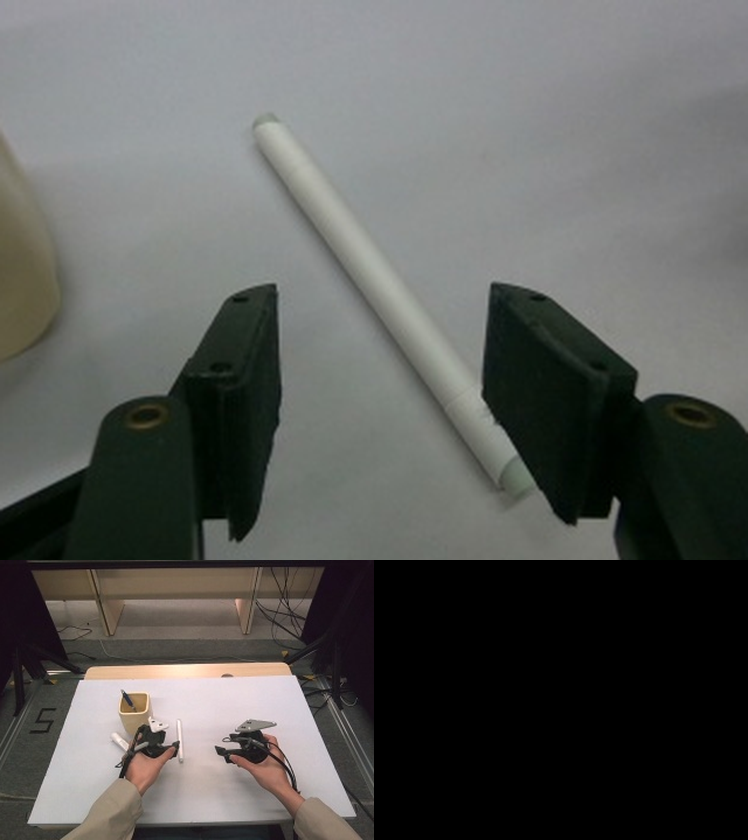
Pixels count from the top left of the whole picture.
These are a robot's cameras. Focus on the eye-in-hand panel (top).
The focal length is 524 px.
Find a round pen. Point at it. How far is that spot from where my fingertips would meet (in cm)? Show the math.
Where the fingertips would meet: at (385, 323), depth ≈ 11.4 cm
Round pen: at (386, 289), depth ≈ 15.8 cm
Forward = object depth − fingertip depth = 15.8 − 11.4 = 4.4 cm
Right of the fingertips ≈ 0.4 cm
Down from the fingertips ≈ -0.7 cm
Distance = √(forward² + right² + down²) = √(4.4² + 0.4² + (-0.7)²) = 4.5 cm
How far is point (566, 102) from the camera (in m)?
0.221
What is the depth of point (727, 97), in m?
0.229
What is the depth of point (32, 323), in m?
0.140
